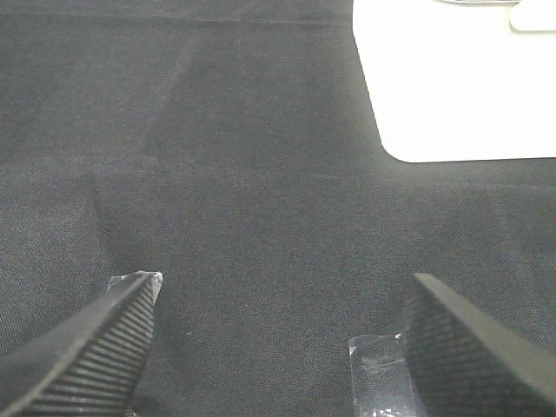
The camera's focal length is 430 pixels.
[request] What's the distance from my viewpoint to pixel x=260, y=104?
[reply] Depth: 530 millimeters.
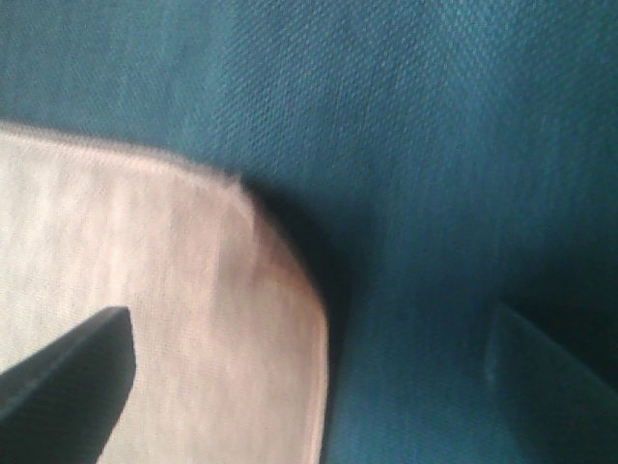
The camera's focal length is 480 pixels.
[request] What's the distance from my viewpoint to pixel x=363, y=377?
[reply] Depth: 132 millimeters.
